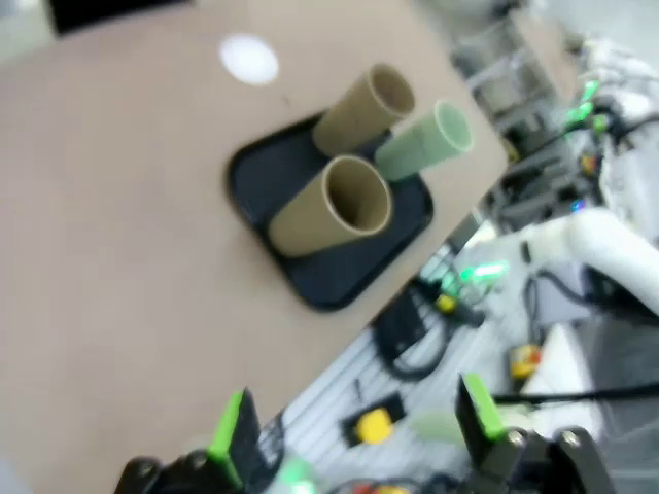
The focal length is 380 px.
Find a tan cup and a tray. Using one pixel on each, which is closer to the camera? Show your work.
Tan cup: at (333, 220), depth ≈ 37.2 cm
Tray: at (331, 277), depth ≈ 53.0 cm
Depths: 37.2 < 53.0
Closer to the camera: tan cup
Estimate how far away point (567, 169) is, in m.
1.837
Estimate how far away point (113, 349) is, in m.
0.362
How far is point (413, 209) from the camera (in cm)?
65.3
